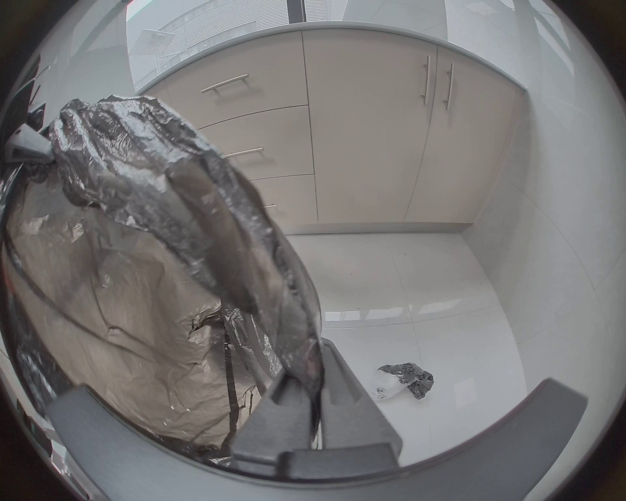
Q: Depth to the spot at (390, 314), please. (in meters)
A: Approximately 0.532 meters
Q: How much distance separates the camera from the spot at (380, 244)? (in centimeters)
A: Approximately 74.7 centimeters
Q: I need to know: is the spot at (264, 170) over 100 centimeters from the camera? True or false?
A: False
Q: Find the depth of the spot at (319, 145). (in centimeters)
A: Approximately 47.1 centimeters
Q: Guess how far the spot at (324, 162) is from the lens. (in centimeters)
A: Approximately 51.0 centimeters
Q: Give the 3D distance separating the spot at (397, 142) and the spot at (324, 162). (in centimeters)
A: Approximately 24.1 centimeters
